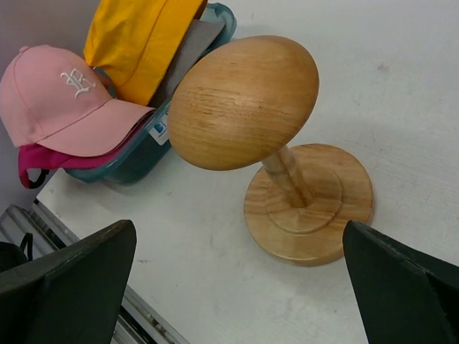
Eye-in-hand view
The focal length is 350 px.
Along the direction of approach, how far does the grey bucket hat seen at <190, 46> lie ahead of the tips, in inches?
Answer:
15.0
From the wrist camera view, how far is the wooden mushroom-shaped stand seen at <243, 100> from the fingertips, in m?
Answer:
0.105
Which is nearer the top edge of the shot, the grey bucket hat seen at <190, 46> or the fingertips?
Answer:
the grey bucket hat seen at <190, 46>
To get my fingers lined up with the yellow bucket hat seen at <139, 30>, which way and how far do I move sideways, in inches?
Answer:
left 5.5
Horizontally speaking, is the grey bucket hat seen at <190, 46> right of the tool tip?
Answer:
no
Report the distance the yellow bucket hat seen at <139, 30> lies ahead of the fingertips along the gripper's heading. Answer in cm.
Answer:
40.3
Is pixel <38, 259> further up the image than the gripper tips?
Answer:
no
